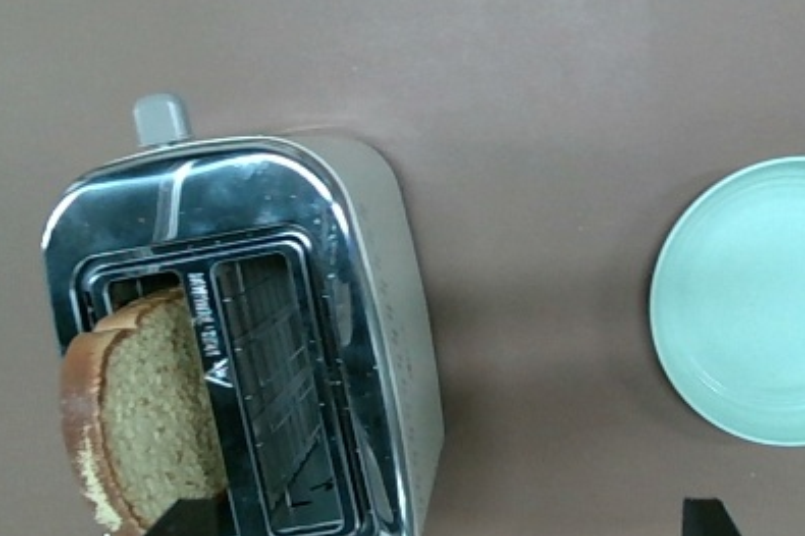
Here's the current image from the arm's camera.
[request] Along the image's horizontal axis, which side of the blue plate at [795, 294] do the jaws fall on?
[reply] left
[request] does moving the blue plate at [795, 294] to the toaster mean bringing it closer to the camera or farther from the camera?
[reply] closer
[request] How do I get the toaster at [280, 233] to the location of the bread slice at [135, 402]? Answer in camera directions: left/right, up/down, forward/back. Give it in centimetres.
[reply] left: 6.0 cm, then down: 7.5 cm, then back: 1.7 cm
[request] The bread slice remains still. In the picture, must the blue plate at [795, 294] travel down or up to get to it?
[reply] down
